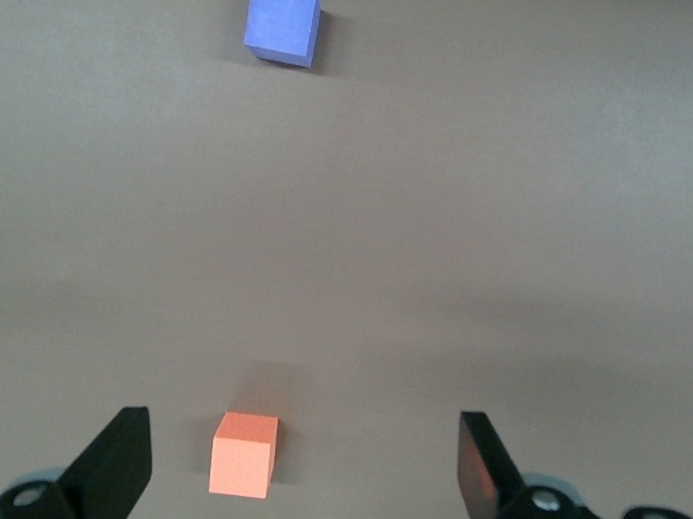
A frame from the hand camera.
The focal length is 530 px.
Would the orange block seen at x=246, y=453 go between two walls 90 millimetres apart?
yes
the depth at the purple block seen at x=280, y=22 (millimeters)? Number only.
488
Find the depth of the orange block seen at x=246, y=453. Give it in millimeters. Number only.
548
